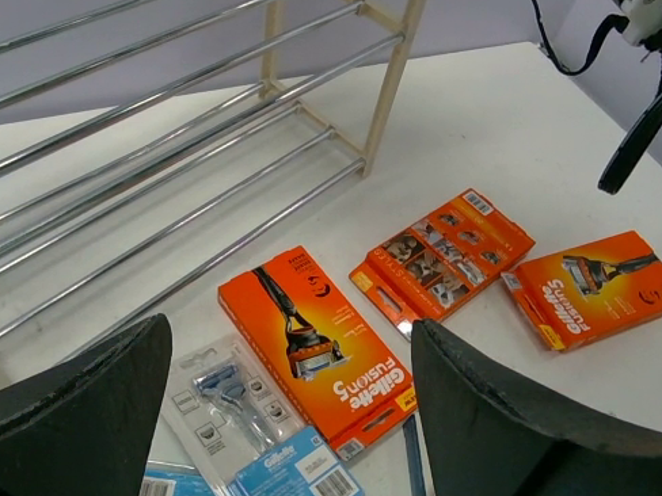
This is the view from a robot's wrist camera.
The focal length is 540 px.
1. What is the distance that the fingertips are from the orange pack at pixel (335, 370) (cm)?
The orange pack at pixel (335, 370) is located 33.2 cm from the end effector's fingertips.
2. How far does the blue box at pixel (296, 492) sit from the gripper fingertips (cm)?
The straight-line distance between the gripper tips and the blue box at pixel (296, 492) is 29.3 cm.
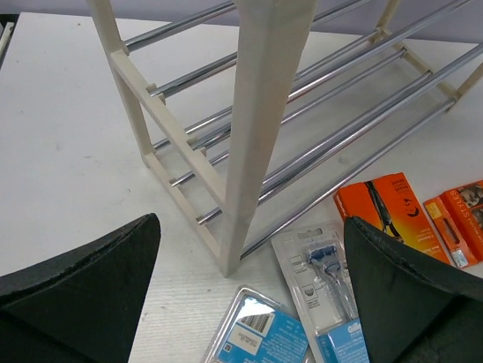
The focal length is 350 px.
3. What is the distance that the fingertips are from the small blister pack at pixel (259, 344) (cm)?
The small blister pack at pixel (259, 344) is located 25.2 cm from the end effector's fingertips.
